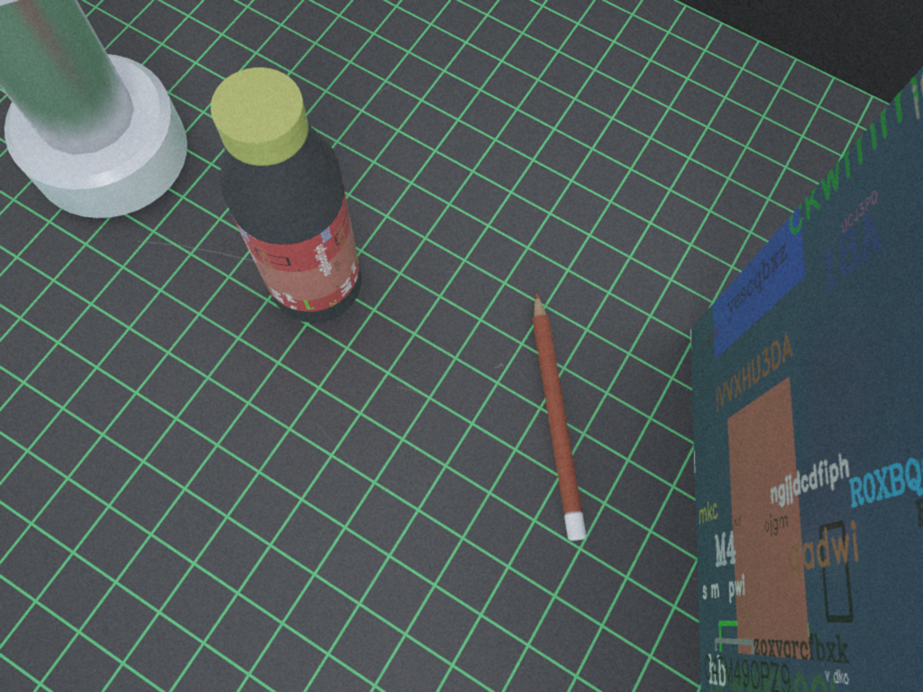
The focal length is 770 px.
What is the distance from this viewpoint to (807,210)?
263 millimetres

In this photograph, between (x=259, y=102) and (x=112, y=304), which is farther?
(x=112, y=304)

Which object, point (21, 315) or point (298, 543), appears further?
point (21, 315)

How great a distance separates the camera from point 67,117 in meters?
0.339

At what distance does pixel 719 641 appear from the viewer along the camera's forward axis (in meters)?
0.309

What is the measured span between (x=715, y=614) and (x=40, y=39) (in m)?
0.355

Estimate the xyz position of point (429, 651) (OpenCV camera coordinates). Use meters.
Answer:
(-0.014, 0.131, 0.327)

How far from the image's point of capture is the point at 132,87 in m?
0.377

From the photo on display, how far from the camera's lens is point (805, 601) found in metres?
0.241

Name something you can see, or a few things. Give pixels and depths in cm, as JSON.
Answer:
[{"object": "bottle", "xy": [286, 195], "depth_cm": 27.6}]

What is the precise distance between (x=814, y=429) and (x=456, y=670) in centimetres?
17.9

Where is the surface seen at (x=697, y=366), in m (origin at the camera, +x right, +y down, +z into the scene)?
(0.113, 0.010, 0.366)

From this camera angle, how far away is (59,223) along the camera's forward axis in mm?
389

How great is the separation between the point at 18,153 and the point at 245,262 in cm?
11.4

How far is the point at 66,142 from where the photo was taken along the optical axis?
13.95 inches

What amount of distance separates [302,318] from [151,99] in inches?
5.14

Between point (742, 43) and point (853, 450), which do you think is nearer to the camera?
point (853, 450)

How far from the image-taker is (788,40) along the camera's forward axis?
724mm
